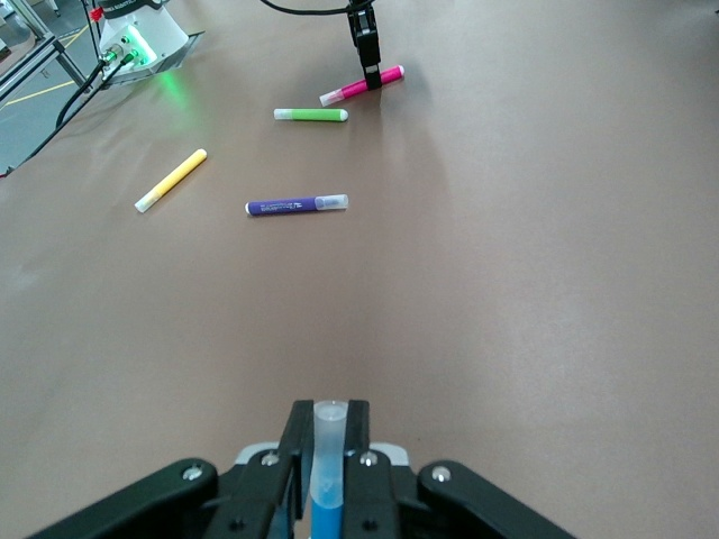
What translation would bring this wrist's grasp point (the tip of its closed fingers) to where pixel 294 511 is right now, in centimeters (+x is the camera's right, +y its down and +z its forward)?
(-0.9, 1.0, -3.8)

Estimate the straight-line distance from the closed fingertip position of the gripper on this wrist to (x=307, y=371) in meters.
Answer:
0.206

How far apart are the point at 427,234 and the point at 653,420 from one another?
0.235 meters

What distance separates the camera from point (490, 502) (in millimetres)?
99

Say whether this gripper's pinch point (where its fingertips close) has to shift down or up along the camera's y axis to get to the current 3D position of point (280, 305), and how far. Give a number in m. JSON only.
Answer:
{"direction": "up", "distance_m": 0.026}

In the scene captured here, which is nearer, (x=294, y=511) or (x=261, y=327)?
(x=294, y=511)

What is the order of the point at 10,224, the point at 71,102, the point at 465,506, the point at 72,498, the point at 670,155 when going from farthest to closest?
the point at 71,102 > the point at 10,224 > the point at 670,155 > the point at 72,498 > the point at 465,506

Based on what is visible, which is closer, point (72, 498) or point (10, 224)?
point (72, 498)

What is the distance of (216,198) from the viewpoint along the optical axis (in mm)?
581

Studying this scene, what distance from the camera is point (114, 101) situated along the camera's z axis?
966 millimetres

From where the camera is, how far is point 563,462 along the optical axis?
26.8 cm

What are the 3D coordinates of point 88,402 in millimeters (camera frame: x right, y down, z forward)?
(-265, 127, 416)

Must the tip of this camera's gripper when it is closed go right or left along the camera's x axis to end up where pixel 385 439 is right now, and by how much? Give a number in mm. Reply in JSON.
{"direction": "right", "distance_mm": 28}

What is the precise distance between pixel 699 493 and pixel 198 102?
0.878m

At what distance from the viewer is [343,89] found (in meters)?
0.642

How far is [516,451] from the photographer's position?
0.916ft

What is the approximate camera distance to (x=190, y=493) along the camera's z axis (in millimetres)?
103

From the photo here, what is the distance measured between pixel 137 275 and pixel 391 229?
31.5 cm

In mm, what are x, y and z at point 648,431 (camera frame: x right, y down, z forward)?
(176, 99, 264)

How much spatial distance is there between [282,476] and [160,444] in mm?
306

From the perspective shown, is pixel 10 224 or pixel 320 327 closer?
pixel 320 327

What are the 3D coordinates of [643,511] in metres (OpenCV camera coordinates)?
(0.157, 0.134, 0.241)

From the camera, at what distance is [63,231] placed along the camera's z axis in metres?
0.650

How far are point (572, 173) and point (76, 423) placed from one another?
20.75 inches

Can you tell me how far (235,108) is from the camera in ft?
2.445

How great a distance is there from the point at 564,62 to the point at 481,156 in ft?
0.645

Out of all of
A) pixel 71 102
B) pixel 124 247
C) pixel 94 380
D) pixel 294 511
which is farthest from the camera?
pixel 71 102
